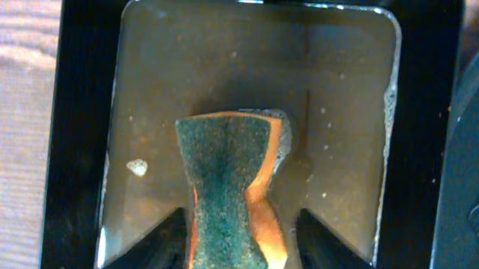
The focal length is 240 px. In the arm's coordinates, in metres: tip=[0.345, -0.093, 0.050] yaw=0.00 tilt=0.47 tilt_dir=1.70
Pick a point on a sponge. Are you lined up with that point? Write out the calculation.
Sponge: at (224, 164)
Where the gripper would land: (240, 214)
Offset right in the picture ≈ -0.008 m
Offset up in the picture ≈ 0.021 m
Picture right, in the arm's axes = (cos(yaw), sin(yaw)) = (cos(0.00), sin(0.00)) = (1.000, 0.000)
Picture up, in the arm's axes = (-sin(yaw), cos(yaw)) = (0.000, 1.000)
Move = offset right × picture right + offset up × picture up = -0.008 × (1.000, 0.000) + 0.021 × (0.000, 1.000) = (-0.008, 0.021) m
Goal = tip + move = (0.345, -0.093) + (-0.008, 0.021) = (0.337, -0.072) m
Length of the move = √((-0.008)² + 0.021²) = 0.022 m
Lined up (within 0.02 m)? 0.022 ≥ 0.02, so no
